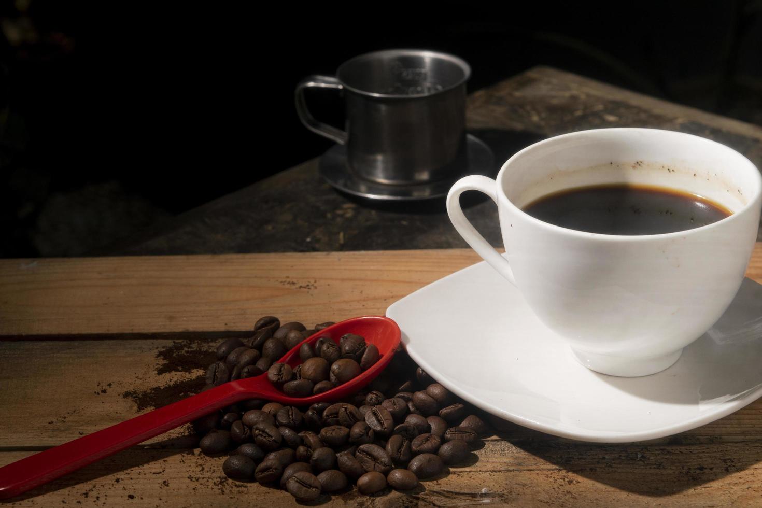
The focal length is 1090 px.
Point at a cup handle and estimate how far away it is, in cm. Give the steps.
Pixel: (469, 228)
Opposite edges: (461, 178), (513, 285)
Size in pixels = sqrt((513 - 461)^2 + (285 - 178)^2) = 119 px
True size: about 4.0 cm
Distance = focal length * true size / size in pixels = 1090 * 4.0 / 119 = 36.6 cm
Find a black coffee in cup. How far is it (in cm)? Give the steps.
Pixel: (626, 209)
Opposite edges: (524, 208), (730, 212)
Size in pixels = sqrt((730 - 524)^2 + (212 - 208)^2) = 206 px
True size: about 6.9 cm
Distance = focal length * true size / size in pixels = 1090 * 6.9 / 206 = 36.5 cm
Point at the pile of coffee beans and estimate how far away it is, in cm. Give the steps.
Pixel: (340, 430)
Opposite edges: (196, 421), (489, 433)
Size in pixels = sqrt((489 - 196)^2 + (433 - 421)^2) = 293 px
True size: about 9.3 cm
Distance = focal length * true size / size in pixels = 1090 * 9.3 / 293 = 34.6 cm
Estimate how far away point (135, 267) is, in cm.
45.0
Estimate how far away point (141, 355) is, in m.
0.398
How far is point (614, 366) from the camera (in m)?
0.353
